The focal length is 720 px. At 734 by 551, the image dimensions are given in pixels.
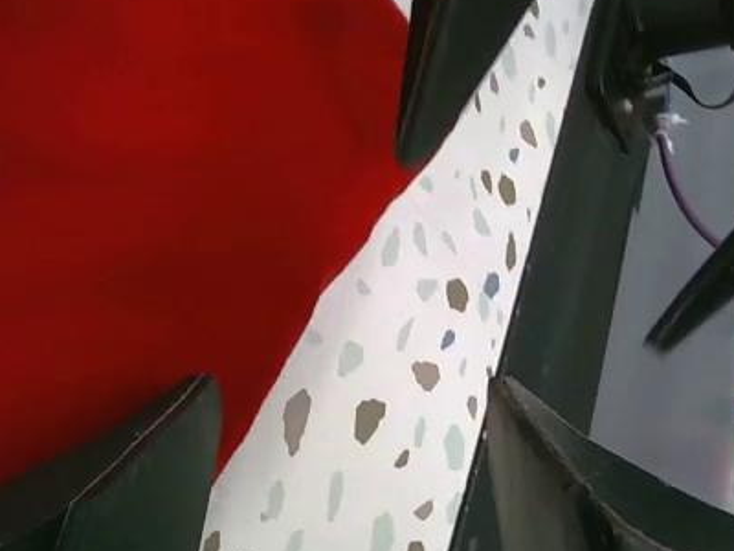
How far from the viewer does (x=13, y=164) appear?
5.98 inches

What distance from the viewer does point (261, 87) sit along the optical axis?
0.208 metres

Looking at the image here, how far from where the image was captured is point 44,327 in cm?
15.9

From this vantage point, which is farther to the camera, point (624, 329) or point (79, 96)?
point (624, 329)

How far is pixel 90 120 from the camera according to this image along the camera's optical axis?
0.166 meters

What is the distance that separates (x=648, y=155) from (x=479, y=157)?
0.247m

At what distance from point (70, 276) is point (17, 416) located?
3.2 cm

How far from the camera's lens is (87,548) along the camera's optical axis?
0.082 m

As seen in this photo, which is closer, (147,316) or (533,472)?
(533,472)

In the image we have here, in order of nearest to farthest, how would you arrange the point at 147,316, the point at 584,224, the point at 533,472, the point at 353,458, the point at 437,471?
the point at 533,472, the point at 147,316, the point at 353,458, the point at 437,471, the point at 584,224

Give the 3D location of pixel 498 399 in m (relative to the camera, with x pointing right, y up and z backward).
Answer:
(0.025, -0.023, -0.135)

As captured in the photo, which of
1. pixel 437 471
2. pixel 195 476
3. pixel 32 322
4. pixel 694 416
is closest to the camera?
pixel 195 476

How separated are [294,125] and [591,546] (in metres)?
0.166

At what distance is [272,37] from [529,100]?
0.660 feet

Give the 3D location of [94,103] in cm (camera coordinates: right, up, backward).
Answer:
(-6.3, 4.0, -16.6)

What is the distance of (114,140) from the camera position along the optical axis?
0.559 feet

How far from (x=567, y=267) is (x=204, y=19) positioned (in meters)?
0.272

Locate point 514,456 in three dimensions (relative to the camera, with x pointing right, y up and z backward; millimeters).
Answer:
(25, -30, -118)

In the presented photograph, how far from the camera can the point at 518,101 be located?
0.365m

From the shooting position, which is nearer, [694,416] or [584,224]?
[584,224]

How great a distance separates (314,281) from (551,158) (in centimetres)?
21.9

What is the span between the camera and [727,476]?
28.64 inches

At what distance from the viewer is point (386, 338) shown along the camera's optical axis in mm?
271
